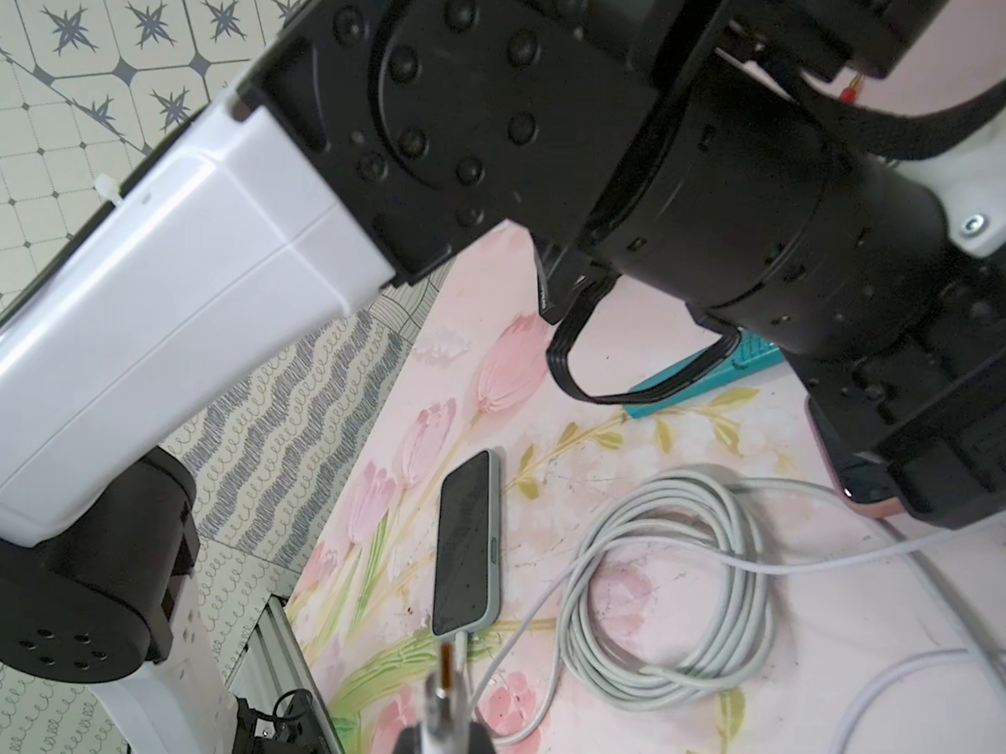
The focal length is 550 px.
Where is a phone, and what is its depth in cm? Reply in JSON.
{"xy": [469, 498], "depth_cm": 49.0}
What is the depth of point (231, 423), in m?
0.721
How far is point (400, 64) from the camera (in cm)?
11.9
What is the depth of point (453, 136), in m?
0.127
